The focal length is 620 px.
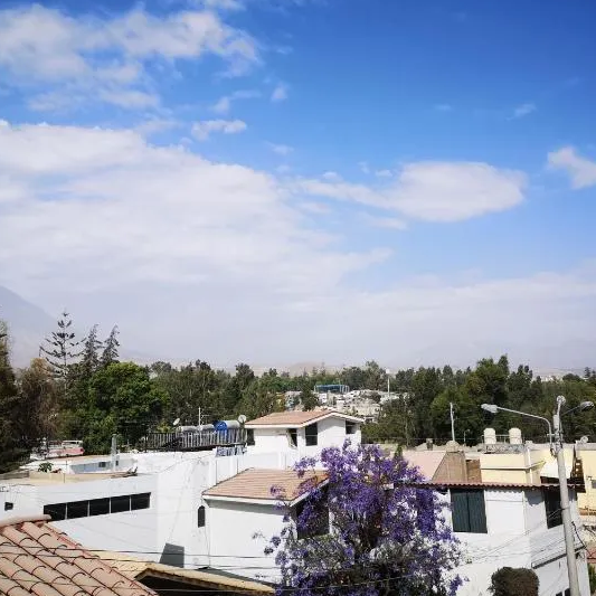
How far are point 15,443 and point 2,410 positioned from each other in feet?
9.30

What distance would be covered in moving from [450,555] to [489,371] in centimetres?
4983

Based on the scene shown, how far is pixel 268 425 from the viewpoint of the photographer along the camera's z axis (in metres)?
27.9

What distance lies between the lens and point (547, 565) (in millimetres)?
20479

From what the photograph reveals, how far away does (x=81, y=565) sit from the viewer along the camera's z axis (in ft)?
24.9

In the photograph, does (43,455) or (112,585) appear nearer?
(112,585)

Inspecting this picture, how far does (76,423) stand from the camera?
177ft

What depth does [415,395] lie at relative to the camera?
66889mm

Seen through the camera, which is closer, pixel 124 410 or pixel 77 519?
pixel 77 519

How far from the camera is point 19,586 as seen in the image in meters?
6.78

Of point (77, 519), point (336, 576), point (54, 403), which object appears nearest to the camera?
point (336, 576)

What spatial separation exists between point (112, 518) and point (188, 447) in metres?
10.1

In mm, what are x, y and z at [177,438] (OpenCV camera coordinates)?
(-6405, 7482, 33172)

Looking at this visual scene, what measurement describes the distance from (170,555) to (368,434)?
148 feet

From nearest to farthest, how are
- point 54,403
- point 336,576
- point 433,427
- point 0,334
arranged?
point 336,576 → point 0,334 → point 54,403 → point 433,427

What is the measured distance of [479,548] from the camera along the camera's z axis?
2014cm

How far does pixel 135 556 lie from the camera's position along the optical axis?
21990mm

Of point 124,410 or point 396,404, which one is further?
point 396,404

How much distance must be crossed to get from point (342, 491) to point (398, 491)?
4.95ft

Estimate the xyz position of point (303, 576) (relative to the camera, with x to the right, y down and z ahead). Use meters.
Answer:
(0.15, 7.30, 16.46)

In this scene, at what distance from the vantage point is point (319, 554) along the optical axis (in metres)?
16.5

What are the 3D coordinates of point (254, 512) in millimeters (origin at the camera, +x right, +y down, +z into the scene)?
(-1515, 7461, 21764)

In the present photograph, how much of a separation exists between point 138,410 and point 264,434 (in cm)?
2896
